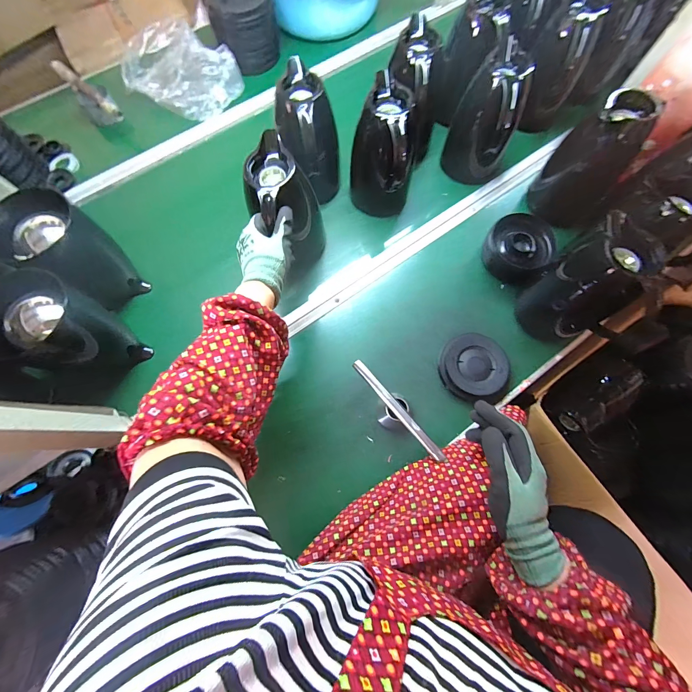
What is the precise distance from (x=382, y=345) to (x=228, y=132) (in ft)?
2.181

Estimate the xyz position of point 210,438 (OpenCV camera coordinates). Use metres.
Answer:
(-0.130, 0.089, 0.288)

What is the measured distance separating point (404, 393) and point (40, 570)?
21.32 inches

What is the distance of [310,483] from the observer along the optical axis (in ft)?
1.682

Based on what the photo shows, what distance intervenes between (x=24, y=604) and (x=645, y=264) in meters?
0.870

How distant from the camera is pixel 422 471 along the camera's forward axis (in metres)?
0.452

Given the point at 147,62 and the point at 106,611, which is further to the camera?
the point at 147,62

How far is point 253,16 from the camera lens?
2.396 ft

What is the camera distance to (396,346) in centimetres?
58.1

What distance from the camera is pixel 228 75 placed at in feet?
2.407

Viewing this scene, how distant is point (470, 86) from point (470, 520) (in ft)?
2.451

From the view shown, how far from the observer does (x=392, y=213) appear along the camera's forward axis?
65.0 cm

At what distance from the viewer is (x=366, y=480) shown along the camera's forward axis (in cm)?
51.0

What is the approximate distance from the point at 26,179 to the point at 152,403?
0.748m

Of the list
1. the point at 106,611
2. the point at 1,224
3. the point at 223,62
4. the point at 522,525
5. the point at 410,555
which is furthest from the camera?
the point at 223,62

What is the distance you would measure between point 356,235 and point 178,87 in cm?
59.4

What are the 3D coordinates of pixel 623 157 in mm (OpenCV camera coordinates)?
(481, -327, 520)

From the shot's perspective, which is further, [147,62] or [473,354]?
[147,62]

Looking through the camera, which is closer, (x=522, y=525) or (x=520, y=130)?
(x=522, y=525)

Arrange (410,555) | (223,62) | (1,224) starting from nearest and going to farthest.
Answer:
1. (410,555)
2. (1,224)
3. (223,62)

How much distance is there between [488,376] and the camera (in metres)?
0.529

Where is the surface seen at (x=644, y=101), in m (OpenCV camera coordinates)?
(0.475, -0.389, 0.479)

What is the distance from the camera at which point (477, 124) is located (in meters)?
0.595
